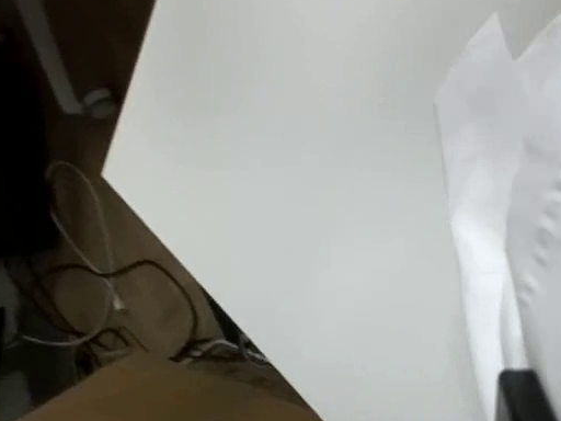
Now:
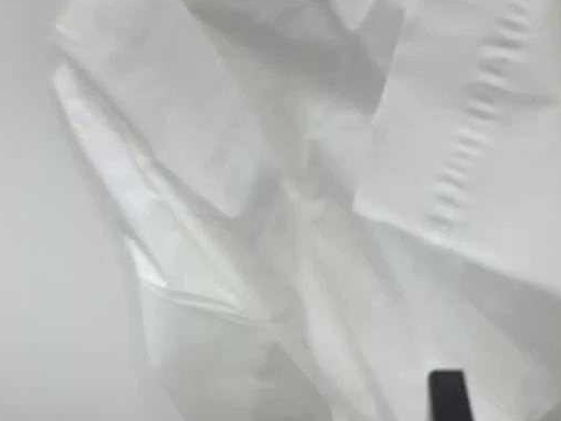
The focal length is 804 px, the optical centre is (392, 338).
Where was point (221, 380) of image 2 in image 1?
hidden
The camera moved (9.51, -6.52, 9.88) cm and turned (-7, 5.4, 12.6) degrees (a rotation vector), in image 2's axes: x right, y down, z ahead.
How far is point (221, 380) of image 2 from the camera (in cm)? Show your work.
Same point in image 1: hidden, so can't triangulate
Estimated depth ≈ 32.5 cm
